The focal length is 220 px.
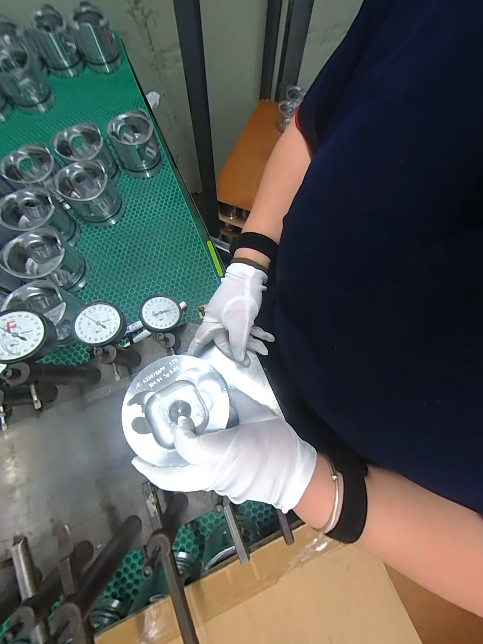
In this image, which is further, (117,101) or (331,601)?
(117,101)

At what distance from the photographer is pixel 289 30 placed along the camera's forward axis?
1.27 meters

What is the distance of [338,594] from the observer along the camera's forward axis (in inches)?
10.96

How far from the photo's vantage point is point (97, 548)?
0.913 ft

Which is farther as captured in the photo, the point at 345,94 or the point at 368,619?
the point at 368,619

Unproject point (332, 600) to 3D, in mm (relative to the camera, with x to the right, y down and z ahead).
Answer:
(114, 348, 278)

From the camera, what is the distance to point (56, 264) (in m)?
0.42

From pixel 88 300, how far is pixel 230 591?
54.1 centimetres

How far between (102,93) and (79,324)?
0.94m

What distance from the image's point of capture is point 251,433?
221 millimetres

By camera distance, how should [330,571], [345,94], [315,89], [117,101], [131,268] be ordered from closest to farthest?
[345,94] < [315,89] < [330,571] < [131,268] < [117,101]

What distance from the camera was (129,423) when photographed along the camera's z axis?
8.59 inches

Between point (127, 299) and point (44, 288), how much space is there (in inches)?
5.32

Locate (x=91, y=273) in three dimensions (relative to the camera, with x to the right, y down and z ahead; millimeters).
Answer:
(-335, -108, 508)

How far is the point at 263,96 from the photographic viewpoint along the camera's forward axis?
4.386ft

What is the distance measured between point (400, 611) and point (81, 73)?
1418 mm

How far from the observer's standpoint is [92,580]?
0.20 meters

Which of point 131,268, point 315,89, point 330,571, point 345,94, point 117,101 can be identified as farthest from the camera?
point 117,101

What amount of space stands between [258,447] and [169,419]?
0.10 meters

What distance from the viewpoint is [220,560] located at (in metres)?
0.30

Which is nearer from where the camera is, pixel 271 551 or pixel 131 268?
pixel 271 551

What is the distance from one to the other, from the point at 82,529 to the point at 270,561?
0.789 feet

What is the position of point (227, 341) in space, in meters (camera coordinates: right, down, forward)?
(-0.019, 0.028, 0.315)
